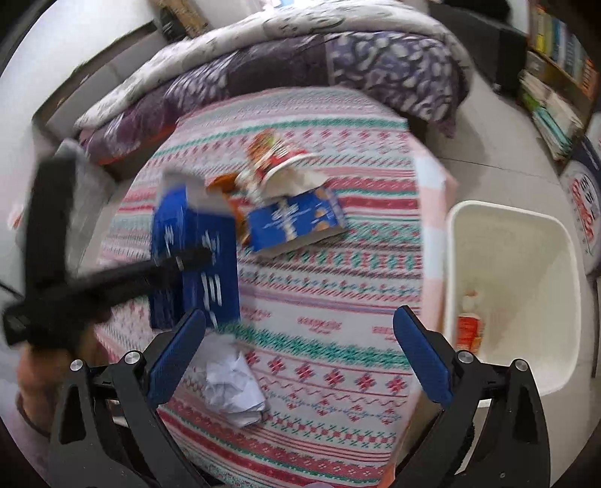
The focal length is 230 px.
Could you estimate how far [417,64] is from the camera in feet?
1.008

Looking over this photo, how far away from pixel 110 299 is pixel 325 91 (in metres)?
0.472

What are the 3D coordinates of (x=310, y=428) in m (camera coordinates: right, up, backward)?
(0.009, -0.170, -0.165)

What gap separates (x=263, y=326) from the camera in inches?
8.75

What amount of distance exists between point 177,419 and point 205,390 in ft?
0.358

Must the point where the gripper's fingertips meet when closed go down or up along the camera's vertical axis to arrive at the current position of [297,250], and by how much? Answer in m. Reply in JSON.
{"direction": "up", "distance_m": 0.031}

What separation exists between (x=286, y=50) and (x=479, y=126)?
2.319 feet

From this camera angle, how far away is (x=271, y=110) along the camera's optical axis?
383mm

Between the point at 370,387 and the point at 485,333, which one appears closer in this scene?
the point at 370,387

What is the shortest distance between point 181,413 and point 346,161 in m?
0.380

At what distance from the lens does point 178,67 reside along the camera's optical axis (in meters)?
0.521

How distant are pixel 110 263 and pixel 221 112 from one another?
404 millimetres

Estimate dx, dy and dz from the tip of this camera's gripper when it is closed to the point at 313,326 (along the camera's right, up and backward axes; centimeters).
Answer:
(1.1, -4.0, -8.1)

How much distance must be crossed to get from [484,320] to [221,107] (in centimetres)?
72.0

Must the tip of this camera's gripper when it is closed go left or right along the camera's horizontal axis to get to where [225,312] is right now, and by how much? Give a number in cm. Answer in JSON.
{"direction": "left", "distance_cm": 6.6}

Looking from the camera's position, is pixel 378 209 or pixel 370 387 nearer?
pixel 370 387

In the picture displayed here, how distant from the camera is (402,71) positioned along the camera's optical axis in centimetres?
32.9

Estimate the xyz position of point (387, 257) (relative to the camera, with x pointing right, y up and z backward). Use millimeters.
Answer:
(85, -12, -218)

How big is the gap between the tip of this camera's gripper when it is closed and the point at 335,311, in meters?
0.091

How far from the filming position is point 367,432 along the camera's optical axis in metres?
0.150

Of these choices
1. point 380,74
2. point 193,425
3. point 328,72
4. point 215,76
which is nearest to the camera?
point 193,425

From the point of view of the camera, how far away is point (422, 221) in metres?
0.222

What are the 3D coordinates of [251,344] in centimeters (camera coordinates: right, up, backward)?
(-5.0, -10.1, -21.7)

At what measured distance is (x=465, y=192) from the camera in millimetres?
491

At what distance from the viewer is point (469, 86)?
0.346m

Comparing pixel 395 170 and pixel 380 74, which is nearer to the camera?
pixel 395 170

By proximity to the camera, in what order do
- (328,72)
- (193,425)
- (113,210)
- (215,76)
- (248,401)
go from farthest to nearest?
1. (113,210)
2. (215,76)
3. (328,72)
4. (193,425)
5. (248,401)
